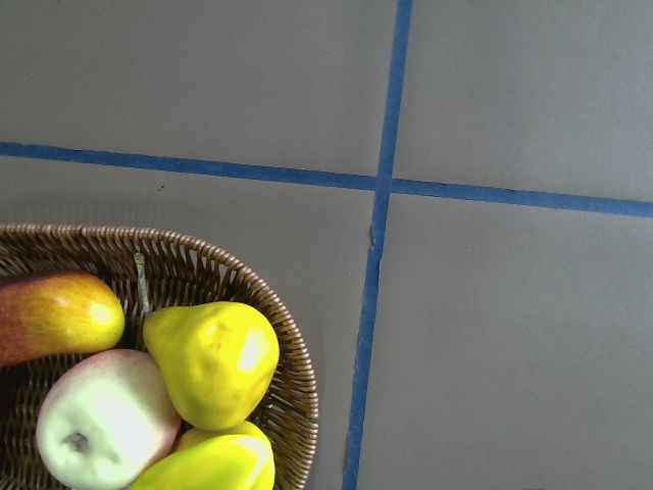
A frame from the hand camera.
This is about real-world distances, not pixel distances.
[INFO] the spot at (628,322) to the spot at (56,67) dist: 44.5 centimetres
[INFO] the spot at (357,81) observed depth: 33.1 centimetres
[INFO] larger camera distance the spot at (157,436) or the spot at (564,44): the spot at (564,44)
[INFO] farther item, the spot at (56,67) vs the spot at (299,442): the spot at (56,67)
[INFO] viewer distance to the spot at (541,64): 32.1 centimetres
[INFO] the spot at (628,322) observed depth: 32.0 centimetres
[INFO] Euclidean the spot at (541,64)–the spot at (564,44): 2.1 centimetres
